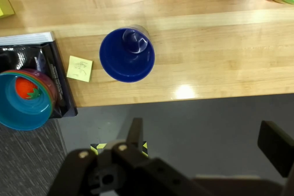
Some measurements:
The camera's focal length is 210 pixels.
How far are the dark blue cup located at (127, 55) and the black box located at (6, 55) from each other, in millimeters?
Just about 241 mm.
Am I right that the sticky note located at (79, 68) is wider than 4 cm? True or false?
True
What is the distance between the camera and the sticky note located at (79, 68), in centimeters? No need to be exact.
Estimated at 49 cm.
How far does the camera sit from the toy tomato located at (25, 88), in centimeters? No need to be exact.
The toy tomato located at (25, 88) sits about 39 cm away.
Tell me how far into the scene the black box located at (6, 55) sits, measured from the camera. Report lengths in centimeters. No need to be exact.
The camera is 43 cm from the black box located at (6, 55).
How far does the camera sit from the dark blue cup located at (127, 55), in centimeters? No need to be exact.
Roughly 46 cm.
